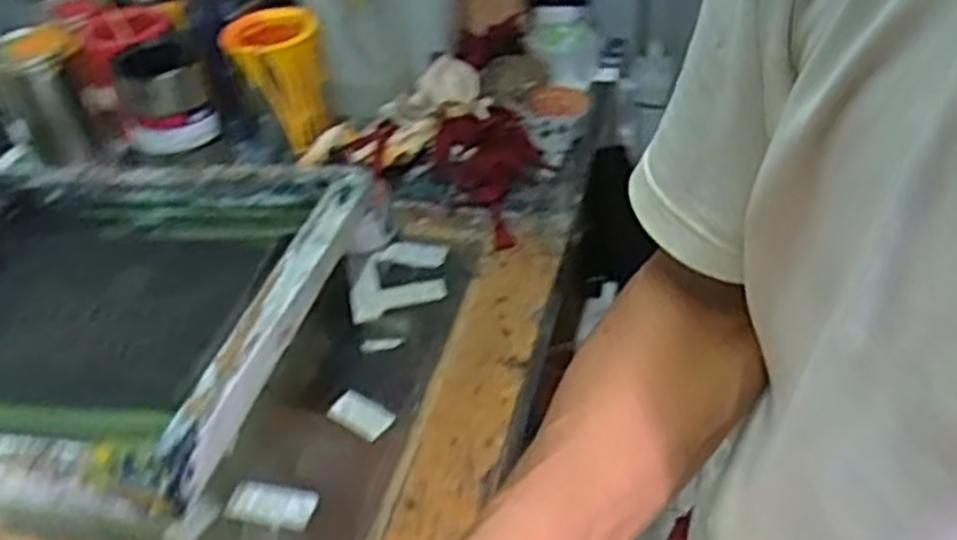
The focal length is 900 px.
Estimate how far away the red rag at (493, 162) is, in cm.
106.9
